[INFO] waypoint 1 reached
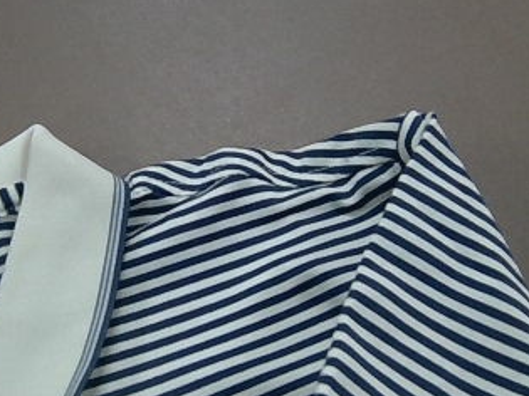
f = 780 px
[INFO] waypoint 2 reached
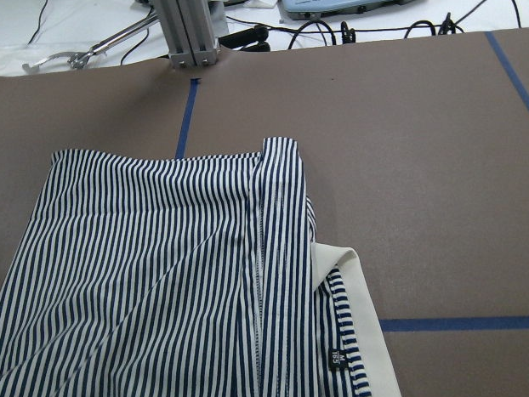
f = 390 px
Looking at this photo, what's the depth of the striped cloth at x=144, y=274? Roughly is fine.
About 36 centimetres from the camera.
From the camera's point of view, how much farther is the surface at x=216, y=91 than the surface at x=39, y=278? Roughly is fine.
Just about 15 centimetres.
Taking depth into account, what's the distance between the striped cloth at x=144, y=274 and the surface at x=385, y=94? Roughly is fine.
I'd say 35 centimetres.
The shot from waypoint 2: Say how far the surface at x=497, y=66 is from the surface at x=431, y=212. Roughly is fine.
25 centimetres or so.
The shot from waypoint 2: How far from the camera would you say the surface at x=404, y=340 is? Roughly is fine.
It's 30 centimetres away.
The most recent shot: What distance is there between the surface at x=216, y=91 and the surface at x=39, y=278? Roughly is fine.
Close to 31 centimetres.
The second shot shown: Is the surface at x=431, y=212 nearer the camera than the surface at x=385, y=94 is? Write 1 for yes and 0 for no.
1
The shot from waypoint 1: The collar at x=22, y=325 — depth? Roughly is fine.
It's about 26 centimetres away.
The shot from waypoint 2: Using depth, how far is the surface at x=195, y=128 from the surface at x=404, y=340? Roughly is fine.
Best guess: 33 centimetres.
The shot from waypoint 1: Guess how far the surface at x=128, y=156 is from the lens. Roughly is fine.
The depth is 31 centimetres.
